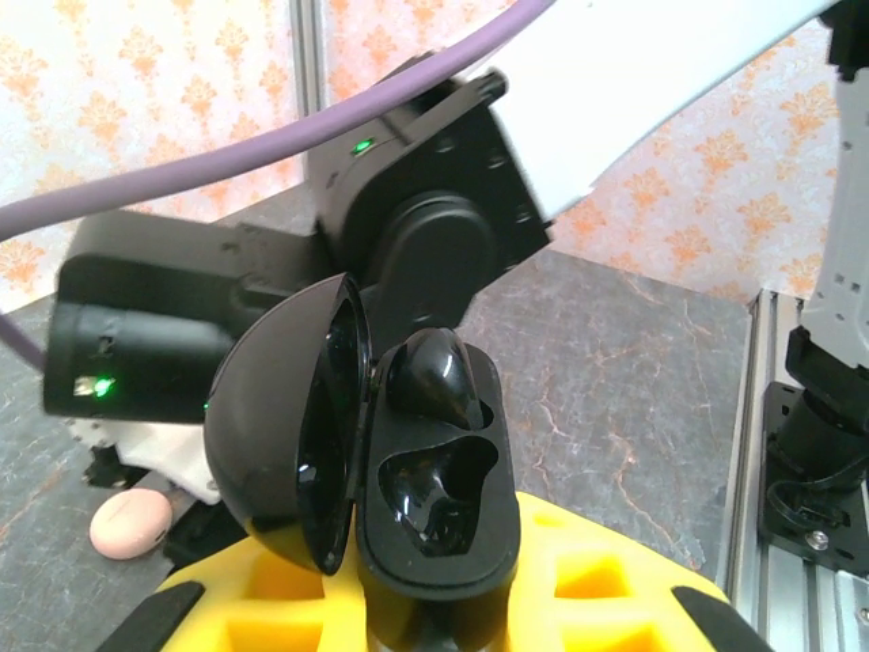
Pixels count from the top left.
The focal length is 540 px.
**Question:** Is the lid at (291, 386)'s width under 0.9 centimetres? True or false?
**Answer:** False

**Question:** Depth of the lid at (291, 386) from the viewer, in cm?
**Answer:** 6.0 centimetres.

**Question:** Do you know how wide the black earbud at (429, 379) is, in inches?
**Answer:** About 0.5 inches across.

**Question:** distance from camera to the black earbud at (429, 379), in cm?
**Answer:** Somewhere near 7.8 centimetres.

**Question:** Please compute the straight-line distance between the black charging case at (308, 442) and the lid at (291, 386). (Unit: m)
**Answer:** The distance is about 0.007 metres.

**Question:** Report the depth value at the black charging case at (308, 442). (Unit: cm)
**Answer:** That's 6.0 centimetres.

